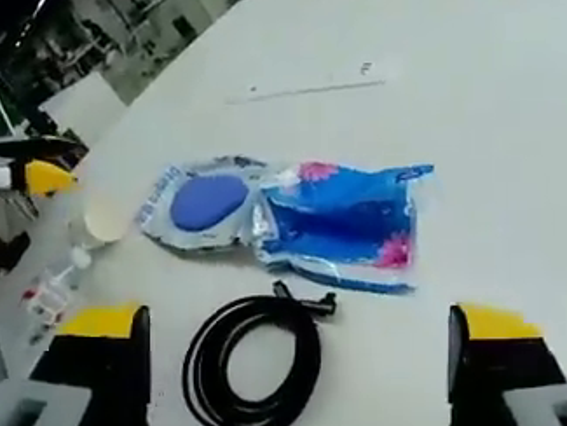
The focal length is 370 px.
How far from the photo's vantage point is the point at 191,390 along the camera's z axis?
0.871 ft

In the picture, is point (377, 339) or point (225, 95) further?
point (225, 95)

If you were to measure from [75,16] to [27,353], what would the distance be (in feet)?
18.440

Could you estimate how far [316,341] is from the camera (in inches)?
8.99

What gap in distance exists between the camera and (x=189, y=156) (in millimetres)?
521

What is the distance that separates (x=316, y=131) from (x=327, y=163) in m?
0.059

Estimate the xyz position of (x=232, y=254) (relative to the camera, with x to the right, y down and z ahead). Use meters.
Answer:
(-0.047, 0.039, 0.345)

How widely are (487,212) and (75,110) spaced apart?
233.6 cm

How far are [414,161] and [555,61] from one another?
0.615ft

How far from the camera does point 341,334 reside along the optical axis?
0.790 ft

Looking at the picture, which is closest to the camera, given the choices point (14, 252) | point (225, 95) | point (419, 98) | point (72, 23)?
point (419, 98)

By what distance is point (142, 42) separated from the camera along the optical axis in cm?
436.7

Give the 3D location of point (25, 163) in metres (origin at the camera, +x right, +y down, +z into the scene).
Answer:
(-0.264, -0.038, 0.307)

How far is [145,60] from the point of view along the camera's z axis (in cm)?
431.2

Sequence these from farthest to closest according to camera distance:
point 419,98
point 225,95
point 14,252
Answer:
1. point 14,252
2. point 225,95
3. point 419,98

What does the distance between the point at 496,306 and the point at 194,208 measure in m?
0.309

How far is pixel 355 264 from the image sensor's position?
264 millimetres

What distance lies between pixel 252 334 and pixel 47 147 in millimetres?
311

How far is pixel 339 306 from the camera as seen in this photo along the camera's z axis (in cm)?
25.5

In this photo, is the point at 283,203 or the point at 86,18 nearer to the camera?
the point at 283,203

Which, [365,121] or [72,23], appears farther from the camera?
[72,23]

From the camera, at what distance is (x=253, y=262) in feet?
1.063

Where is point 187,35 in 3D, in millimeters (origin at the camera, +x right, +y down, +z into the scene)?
(-1304, -2314, 4371)
